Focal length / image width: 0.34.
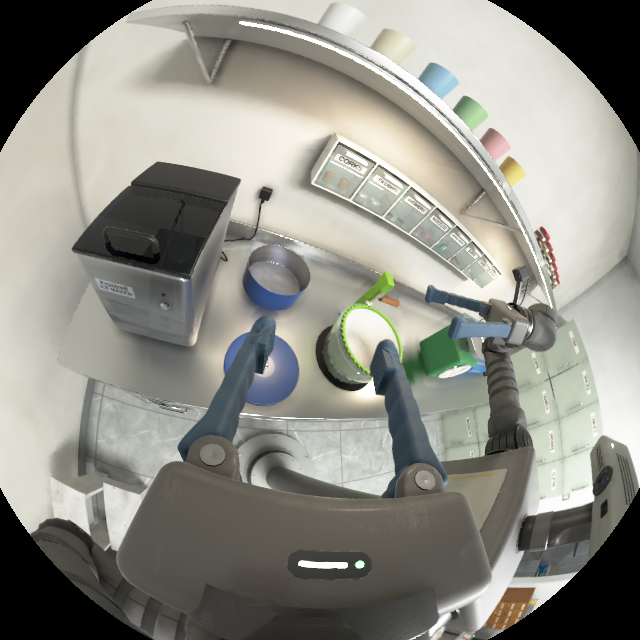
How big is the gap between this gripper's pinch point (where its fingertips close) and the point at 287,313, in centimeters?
49.7

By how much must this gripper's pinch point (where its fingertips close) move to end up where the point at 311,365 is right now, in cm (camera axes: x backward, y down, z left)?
(-43.8, 10.9, 2.8)

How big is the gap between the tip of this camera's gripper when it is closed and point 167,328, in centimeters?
38.9

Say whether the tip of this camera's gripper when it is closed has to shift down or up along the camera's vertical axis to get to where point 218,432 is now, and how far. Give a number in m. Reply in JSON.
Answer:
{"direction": "down", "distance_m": 0.021}

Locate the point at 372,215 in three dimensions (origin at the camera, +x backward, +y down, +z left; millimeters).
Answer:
(-676, -359, -181)

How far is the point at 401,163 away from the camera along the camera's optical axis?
50.0 cm

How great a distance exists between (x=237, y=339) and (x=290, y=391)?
18.9 centimetres

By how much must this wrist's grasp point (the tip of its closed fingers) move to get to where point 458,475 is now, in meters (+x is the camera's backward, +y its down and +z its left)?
(-0.112, 0.282, -0.267)

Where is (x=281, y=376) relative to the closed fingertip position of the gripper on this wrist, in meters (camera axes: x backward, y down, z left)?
(-0.361, 0.123, 0.102)

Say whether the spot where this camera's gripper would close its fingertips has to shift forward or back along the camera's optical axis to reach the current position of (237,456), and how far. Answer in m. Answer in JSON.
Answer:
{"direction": "back", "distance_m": 0.116}

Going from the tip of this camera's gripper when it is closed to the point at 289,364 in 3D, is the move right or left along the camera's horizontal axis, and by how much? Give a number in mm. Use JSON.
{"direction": "left", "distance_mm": 85}

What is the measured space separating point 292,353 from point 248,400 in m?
0.178

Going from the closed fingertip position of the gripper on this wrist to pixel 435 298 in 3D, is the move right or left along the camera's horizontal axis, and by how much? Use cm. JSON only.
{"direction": "right", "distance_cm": 21.4}

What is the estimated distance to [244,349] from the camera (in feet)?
0.416

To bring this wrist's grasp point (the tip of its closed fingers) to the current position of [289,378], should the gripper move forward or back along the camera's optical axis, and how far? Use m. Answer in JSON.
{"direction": "forward", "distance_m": 0.369}

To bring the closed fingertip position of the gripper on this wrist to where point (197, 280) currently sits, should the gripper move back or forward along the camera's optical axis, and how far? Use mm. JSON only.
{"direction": "forward", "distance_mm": 149}

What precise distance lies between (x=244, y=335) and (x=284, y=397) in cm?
18.9

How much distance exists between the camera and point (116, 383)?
331mm

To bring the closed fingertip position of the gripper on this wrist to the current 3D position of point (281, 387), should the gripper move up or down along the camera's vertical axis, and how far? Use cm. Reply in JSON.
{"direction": "down", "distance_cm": 14.8}

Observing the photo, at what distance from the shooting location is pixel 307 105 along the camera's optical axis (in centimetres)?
35.9
